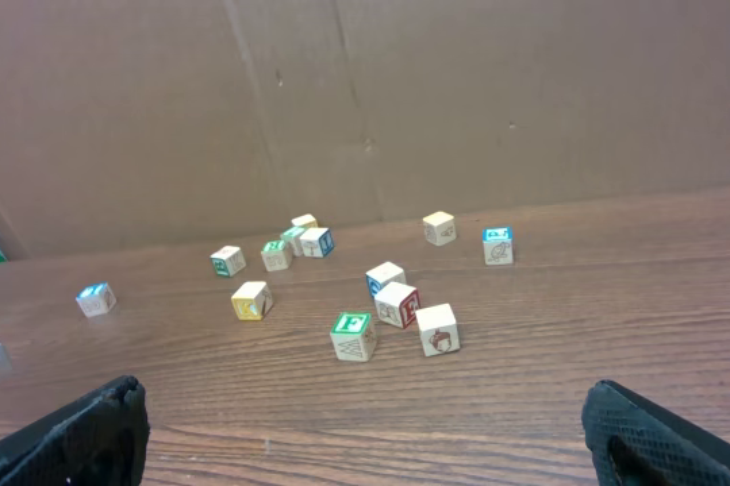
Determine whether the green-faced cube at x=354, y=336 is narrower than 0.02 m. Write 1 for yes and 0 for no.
0
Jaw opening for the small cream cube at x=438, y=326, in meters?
Roughly 0.029 m
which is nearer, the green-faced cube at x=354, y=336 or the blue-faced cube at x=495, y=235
The green-faced cube
